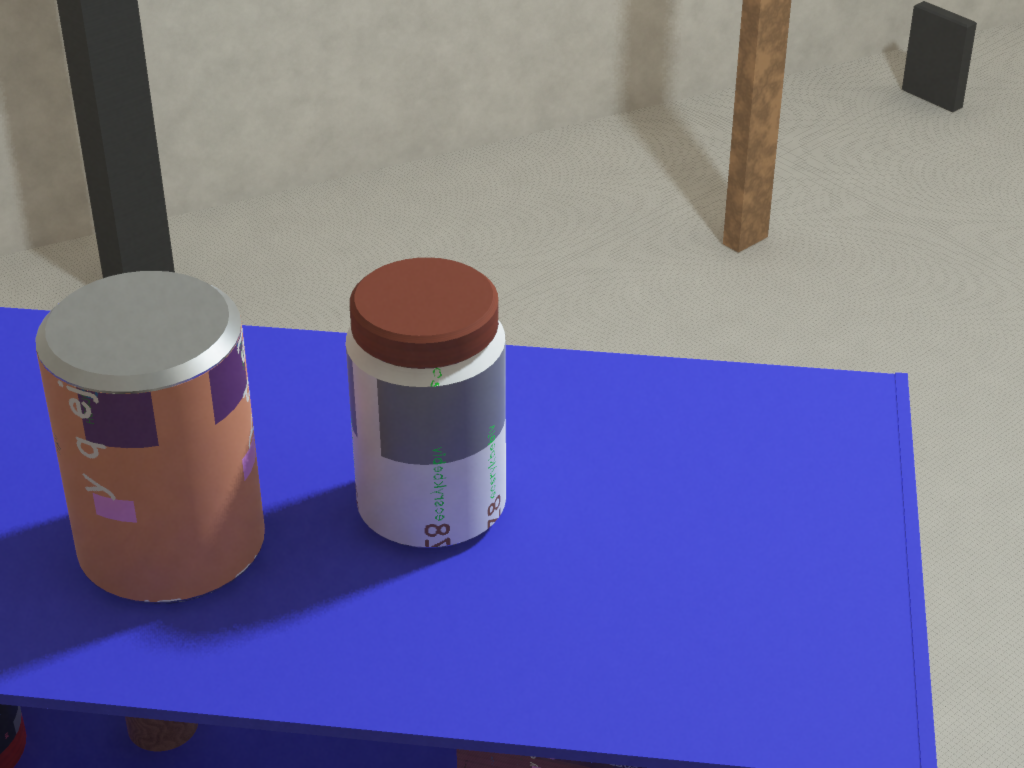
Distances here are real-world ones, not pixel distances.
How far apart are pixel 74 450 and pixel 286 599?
0.10 metres

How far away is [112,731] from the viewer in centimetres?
87.0

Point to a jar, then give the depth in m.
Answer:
(427, 401), 0.669 m

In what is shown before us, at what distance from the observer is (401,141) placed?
3699mm

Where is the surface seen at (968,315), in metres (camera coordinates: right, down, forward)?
(0.832, -0.125, 3.292)

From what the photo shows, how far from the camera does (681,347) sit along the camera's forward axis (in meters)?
3.21

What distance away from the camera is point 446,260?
0.70m

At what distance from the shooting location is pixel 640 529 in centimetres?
73.0

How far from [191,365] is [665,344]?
8.577 feet

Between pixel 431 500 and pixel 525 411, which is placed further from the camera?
pixel 525 411

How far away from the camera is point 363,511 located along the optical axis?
28.42 inches

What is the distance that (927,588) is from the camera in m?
2.72

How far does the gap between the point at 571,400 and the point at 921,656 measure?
0.660 ft

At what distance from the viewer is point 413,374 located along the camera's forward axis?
66.6 centimetres

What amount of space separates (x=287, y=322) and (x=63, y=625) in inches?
102.72

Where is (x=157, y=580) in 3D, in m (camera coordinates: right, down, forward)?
(-0.134, 0.074, 0.683)

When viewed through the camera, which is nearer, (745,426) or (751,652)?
(751,652)

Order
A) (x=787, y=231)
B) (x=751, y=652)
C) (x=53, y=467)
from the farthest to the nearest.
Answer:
(x=787, y=231), (x=53, y=467), (x=751, y=652)
